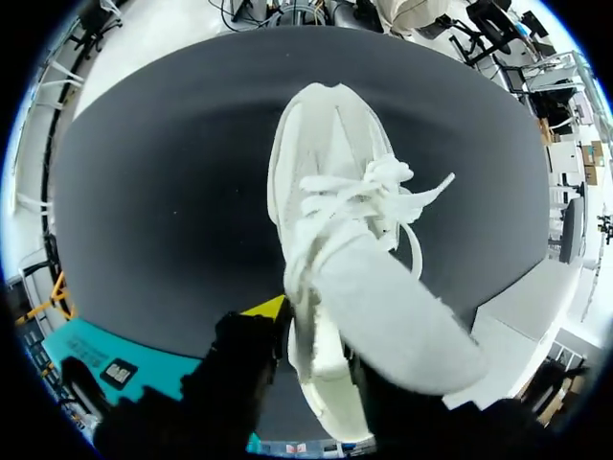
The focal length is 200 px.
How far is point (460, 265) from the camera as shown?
0.208m

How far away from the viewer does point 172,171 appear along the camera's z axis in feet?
0.542

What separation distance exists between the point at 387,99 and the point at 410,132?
0.146 feet

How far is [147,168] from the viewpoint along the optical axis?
0.528 feet

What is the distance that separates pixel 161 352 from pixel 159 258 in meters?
0.151

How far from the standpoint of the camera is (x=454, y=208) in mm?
197

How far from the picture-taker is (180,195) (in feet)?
0.555

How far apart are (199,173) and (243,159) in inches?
1.84

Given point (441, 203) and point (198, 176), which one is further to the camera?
point (441, 203)

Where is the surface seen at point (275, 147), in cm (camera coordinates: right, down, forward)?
(-3.2, -7.1, 17.1)

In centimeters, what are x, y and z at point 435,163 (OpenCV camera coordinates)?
(14.0, -7.0, 18.9)

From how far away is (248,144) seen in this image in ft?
0.558

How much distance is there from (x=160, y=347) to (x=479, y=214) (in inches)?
18.98

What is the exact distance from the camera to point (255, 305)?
188 millimetres

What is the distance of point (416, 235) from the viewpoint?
0.640 feet

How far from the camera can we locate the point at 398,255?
19.6 centimetres

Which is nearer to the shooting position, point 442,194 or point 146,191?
point 146,191

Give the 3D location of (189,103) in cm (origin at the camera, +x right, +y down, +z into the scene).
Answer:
(-13.1, -13.1, 15.8)

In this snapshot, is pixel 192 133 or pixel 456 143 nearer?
pixel 192 133

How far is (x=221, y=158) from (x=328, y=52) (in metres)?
0.168

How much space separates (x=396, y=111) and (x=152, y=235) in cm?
29.6
